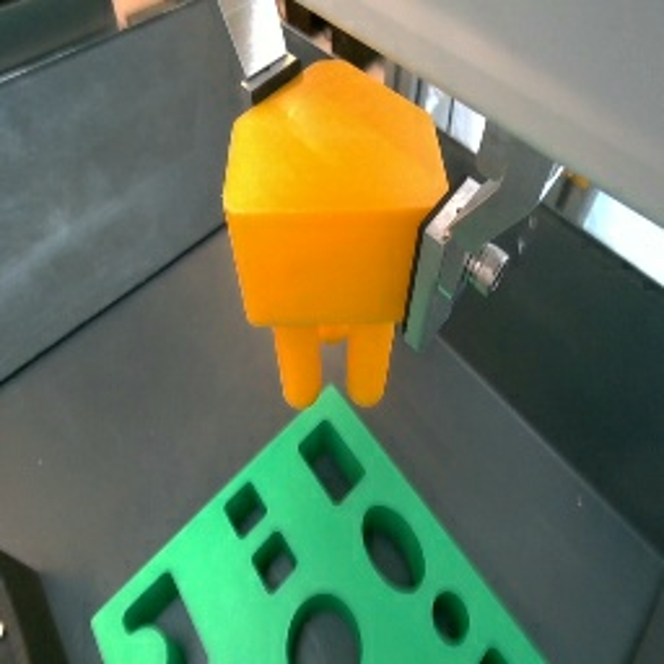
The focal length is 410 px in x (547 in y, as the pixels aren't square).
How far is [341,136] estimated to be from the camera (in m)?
0.13

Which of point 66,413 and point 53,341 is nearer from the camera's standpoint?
point 66,413

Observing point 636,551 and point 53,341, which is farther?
point 53,341

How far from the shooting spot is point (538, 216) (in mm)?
319

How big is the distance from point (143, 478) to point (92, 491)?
4.7cm

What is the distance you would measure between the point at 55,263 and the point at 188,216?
0.16m

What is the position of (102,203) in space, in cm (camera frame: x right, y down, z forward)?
(-26.3, -11.4, 47.6)

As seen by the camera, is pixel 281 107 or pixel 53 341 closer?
pixel 281 107

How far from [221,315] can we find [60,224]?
19.5 centimetres

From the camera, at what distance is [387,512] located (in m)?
0.33

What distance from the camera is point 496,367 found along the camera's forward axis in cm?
41.3

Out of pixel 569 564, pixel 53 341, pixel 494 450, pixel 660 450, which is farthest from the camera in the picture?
pixel 53 341

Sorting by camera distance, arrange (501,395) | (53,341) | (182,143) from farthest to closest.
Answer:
(182,143) → (53,341) → (501,395)

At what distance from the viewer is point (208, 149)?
54.1cm

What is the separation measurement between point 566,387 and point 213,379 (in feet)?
1.13

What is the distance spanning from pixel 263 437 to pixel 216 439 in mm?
46

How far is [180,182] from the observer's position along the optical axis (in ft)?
1.72

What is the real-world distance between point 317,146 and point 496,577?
332 mm

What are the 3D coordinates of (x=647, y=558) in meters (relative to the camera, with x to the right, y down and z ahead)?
(0.281, 0.149, 0.350)

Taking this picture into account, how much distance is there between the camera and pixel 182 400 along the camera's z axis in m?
0.42

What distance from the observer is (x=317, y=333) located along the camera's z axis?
166mm

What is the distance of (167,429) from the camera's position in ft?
1.34

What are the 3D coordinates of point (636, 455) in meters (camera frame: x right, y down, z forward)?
(0.261, 0.077, 0.334)
